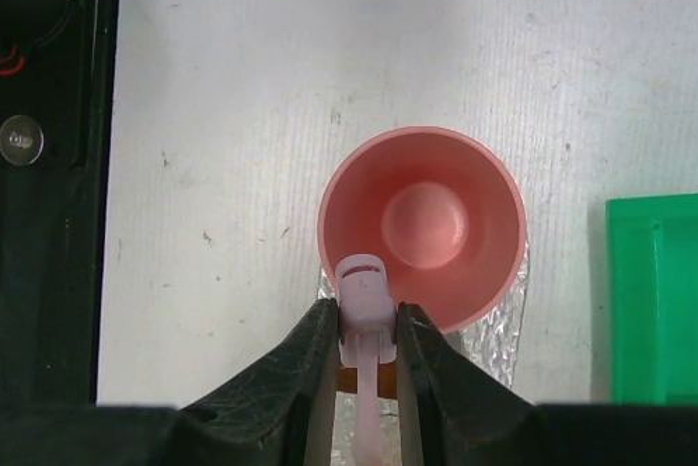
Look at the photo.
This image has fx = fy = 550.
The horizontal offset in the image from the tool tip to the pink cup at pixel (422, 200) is 2.8 cm right.
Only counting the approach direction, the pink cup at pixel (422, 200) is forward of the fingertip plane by 13.7 cm.
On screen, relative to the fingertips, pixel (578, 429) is lower.
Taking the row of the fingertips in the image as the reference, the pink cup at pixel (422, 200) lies above it.
